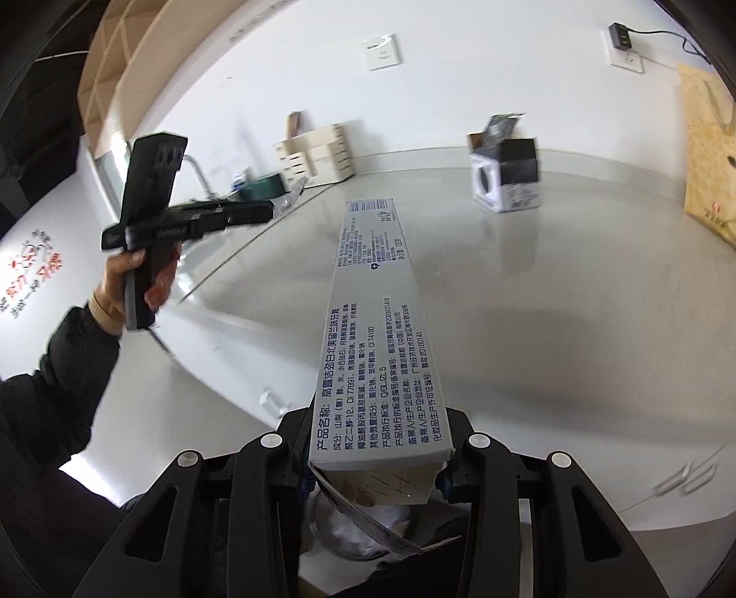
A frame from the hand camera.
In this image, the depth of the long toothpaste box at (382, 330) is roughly 10.6 cm.
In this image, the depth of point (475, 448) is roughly 7.2 cm.
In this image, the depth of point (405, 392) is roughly 8.4 cm.
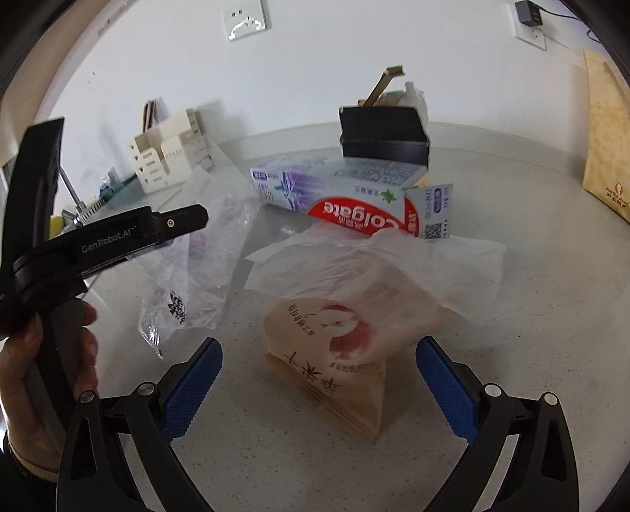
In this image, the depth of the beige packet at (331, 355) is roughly 10.1 cm.
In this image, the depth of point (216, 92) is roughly 39.1 cm.
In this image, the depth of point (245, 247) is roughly 23.3 cm.
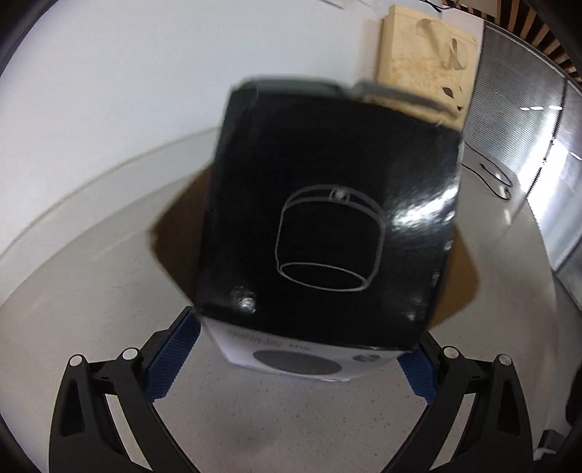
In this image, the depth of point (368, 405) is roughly 11.7 cm.
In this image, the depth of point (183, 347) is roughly 8.4 cm.
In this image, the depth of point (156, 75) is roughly 17.2 cm.
